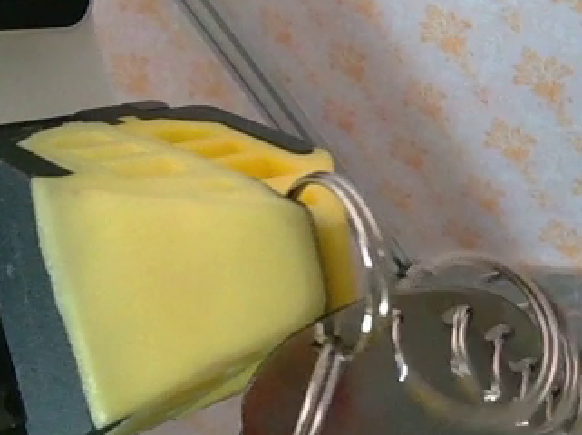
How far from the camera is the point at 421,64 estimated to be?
2.193 feet

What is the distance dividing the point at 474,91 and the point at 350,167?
262 mm

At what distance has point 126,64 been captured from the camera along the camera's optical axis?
77.9cm

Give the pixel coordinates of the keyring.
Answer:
[363, 241]

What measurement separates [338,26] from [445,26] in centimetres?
12.9

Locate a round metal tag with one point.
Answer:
(481, 336)

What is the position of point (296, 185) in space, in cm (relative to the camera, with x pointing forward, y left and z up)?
(9.4, -0.1, 0.4)

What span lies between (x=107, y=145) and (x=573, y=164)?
0.585 m

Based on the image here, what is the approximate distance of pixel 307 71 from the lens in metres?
0.802

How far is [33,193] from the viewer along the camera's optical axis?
0.310ft

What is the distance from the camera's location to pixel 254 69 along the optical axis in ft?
2.748

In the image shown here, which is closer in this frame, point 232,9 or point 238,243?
point 238,243

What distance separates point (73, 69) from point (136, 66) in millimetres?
657

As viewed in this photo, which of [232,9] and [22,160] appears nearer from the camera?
[22,160]

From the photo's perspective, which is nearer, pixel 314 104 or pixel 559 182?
pixel 559 182

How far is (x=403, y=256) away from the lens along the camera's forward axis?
961 mm

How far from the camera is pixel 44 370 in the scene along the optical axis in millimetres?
107

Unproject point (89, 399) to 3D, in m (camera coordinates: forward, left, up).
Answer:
(0.095, 0.027, -0.025)

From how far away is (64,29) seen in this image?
0.150m
